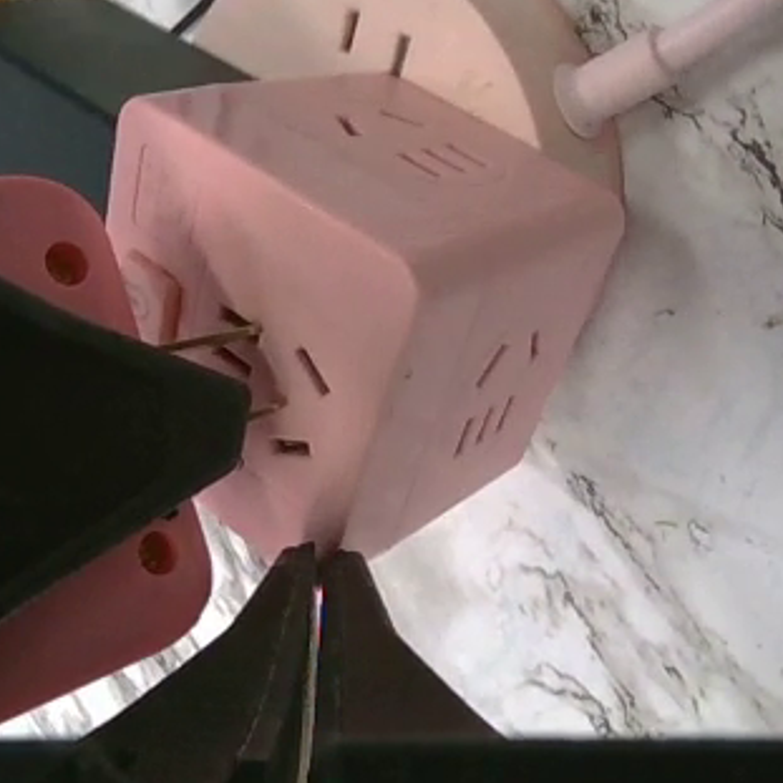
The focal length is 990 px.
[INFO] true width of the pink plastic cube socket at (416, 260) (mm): 73
